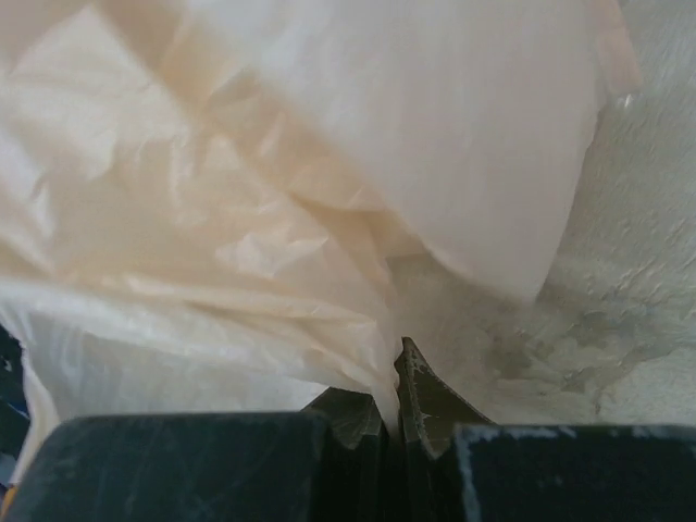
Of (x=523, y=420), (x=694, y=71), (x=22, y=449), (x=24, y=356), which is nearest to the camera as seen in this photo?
(x=694, y=71)

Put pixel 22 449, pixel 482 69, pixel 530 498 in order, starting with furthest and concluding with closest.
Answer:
pixel 22 449 → pixel 482 69 → pixel 530 498

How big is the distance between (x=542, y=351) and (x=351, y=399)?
0.084 metres

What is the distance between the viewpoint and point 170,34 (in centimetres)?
17.8

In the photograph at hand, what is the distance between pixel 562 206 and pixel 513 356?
0.052 metres

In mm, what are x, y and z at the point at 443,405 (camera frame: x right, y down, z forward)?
(18, 27, 87)

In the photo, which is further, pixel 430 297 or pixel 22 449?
pixel 22 449

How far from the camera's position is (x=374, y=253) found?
0.166m

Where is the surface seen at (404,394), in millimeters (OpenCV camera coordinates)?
(11, 27, 94)

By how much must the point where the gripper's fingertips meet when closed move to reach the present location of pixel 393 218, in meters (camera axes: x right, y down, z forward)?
(0.001, -0.043, 0.013)

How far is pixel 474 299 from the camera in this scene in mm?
156

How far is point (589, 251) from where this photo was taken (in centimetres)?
13.3

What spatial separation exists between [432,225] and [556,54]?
6.0 cm

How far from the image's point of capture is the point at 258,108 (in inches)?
6.56

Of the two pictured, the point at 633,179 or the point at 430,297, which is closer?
the point at 633,179

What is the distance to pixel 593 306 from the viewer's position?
0.135m

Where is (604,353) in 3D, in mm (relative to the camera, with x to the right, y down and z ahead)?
(79, 29, 137)

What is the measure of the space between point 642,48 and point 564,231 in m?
0.052

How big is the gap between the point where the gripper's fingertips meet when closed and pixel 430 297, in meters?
0.027

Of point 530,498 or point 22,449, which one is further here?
point 22,449

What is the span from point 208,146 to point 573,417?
156 mm

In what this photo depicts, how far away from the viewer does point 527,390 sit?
0.500 ft

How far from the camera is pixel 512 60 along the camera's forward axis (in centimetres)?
13.0

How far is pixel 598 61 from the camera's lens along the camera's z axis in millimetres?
121

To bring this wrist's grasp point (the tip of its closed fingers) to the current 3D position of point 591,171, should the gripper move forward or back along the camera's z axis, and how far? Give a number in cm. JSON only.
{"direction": "back", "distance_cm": 1.9}

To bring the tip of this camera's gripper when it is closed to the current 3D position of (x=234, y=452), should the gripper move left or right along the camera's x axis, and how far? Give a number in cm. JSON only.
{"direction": "left", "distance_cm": 2.2}
